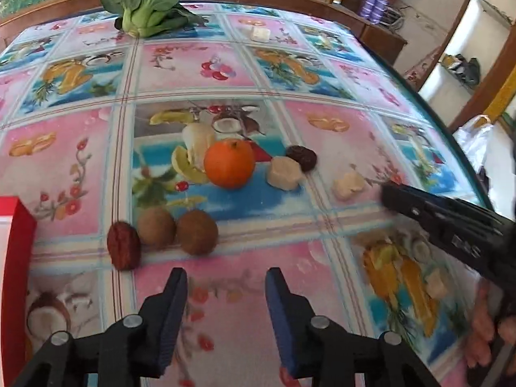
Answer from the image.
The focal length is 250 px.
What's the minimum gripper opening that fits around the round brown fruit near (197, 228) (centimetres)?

Just about 2.2 centimetres.

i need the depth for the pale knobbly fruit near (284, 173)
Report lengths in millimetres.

About 169 millimetres.

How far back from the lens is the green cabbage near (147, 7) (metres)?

0.244 metres.

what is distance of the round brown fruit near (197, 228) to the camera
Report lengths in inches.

The round brown fruit near (197, 228) sits about 5.1 inches away.

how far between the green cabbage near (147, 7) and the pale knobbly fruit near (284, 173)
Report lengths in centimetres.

Roughly 30.6 centimetres.

